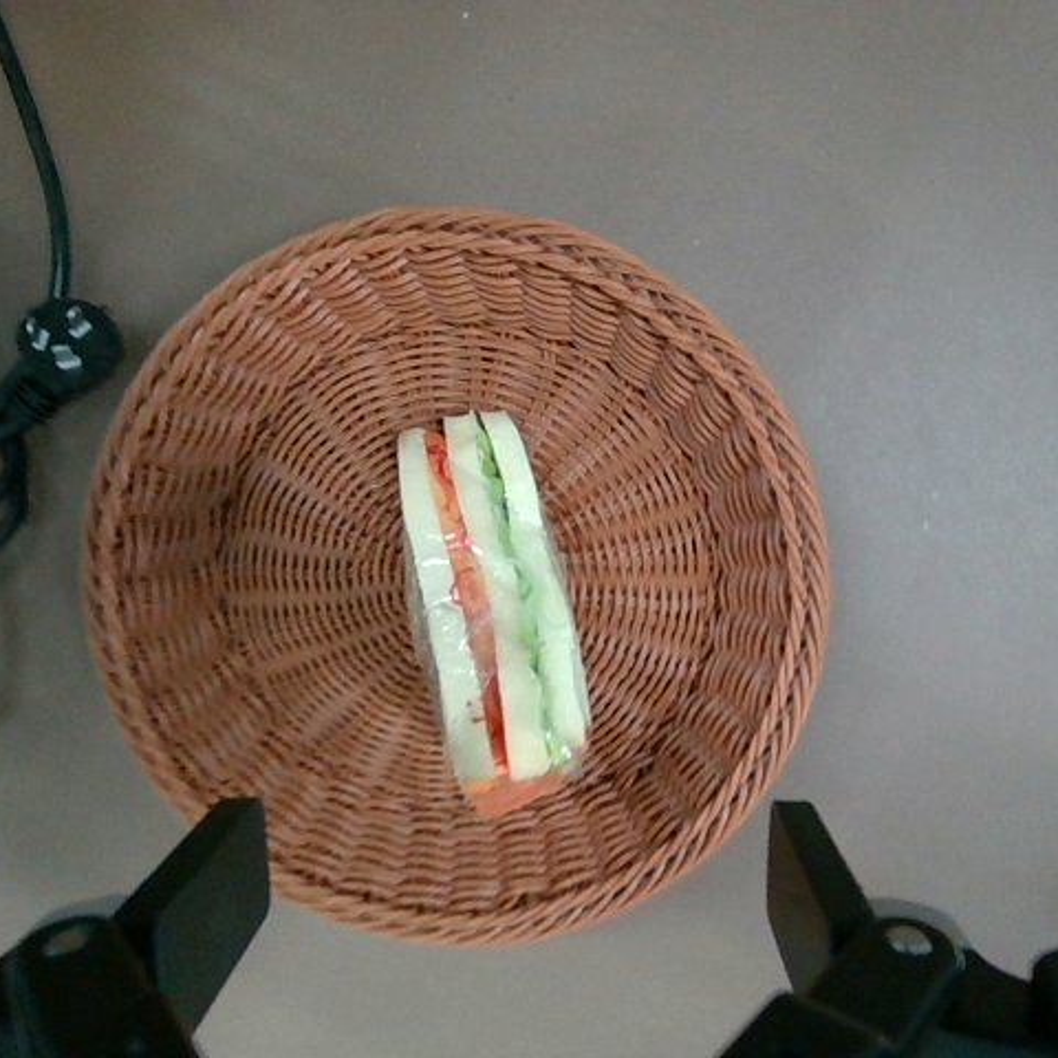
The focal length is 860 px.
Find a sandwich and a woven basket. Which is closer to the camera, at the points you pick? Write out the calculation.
Sandwich: at (497, 629), depth: about 28.8 cm
Woven basket: at (241, 574), depth: about 37.5 cm
Comparison: 28.8 < 37.5
Answer: sandwich
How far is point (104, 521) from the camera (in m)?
0.327
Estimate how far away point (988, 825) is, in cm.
40.0
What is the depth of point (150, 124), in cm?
35.8
